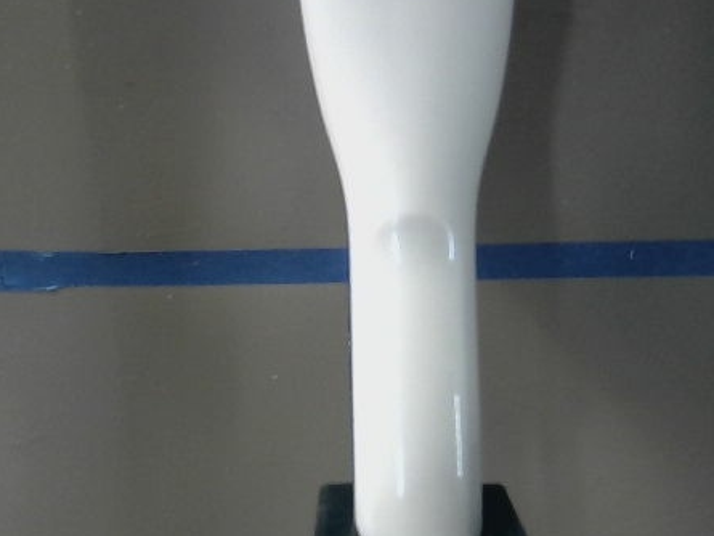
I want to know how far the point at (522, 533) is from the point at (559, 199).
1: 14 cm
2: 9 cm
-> 2: 9 cm
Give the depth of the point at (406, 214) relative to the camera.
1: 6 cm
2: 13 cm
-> 2: 13 cm
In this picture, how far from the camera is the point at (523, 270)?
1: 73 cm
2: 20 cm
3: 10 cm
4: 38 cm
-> 2: 20 cm
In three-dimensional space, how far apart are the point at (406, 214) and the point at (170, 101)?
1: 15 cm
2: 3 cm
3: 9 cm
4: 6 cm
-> 3: 9 cm
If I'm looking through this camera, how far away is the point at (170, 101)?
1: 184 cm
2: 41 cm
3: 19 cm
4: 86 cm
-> 3: 19 cm
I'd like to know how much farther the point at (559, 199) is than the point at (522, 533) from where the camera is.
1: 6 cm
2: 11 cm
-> 1: 6 cm
